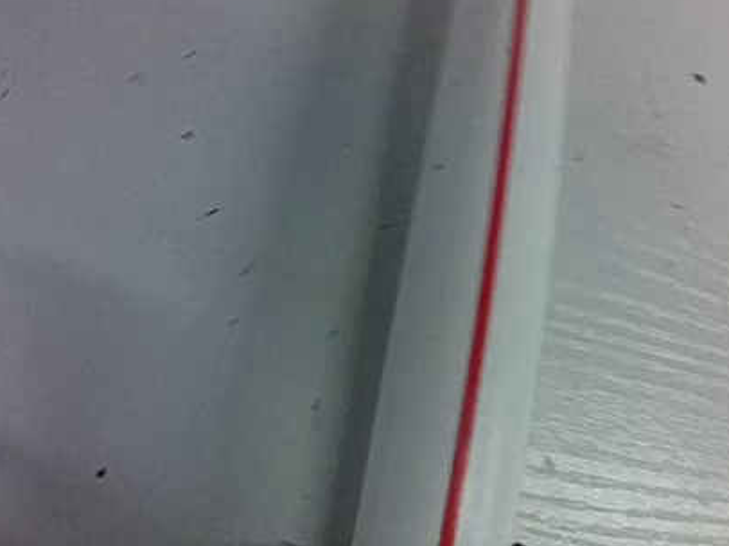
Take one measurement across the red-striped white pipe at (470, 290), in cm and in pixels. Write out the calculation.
Actual size: about 2.8 cm
Opposite edges: (400, 278), (542, 303)
Apparent size = sqrt((542 - 400)^2 + (303 - 278)^2) = 144 px
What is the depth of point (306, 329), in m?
0.115
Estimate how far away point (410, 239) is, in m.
0.121
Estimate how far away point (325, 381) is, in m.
0.112
